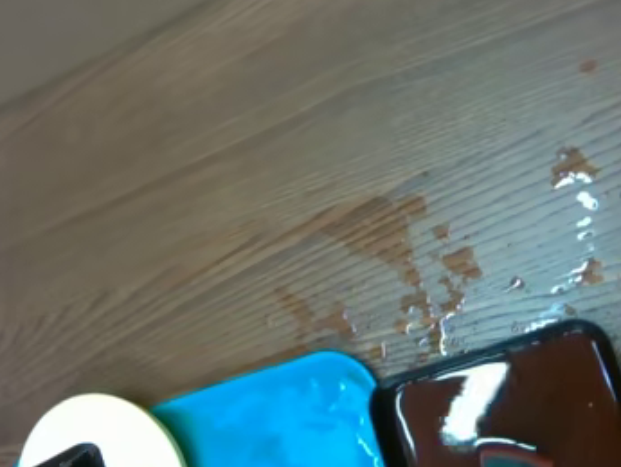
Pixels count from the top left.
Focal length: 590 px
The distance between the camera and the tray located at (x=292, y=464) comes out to 19.8 inches.
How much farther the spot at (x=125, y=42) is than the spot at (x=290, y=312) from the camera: 5.4 inches.
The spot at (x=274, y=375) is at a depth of 20.6 inches.
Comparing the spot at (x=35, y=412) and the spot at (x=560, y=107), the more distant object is the spot at (x=35, y=412).
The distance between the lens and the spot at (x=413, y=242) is 19.4 inches.
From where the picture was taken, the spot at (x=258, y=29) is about 23.5 inches away.
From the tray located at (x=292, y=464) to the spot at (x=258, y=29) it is 16.3 inches.
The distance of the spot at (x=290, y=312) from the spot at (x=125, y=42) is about 14.1 inches.
